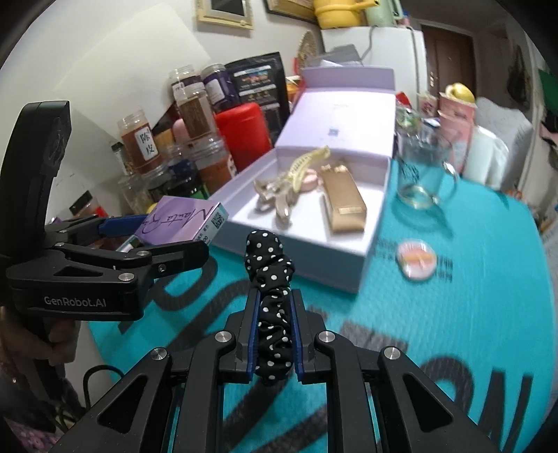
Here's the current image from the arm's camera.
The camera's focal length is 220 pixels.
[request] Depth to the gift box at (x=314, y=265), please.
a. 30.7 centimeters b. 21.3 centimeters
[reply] b
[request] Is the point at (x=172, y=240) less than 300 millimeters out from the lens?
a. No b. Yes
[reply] b
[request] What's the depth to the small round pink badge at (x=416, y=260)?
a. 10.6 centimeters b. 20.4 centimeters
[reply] b
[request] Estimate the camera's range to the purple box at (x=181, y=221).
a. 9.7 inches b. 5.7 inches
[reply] b
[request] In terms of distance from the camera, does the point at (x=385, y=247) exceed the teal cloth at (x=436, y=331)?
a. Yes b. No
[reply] a
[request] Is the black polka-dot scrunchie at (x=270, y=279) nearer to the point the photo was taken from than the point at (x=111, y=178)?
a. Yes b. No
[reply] a
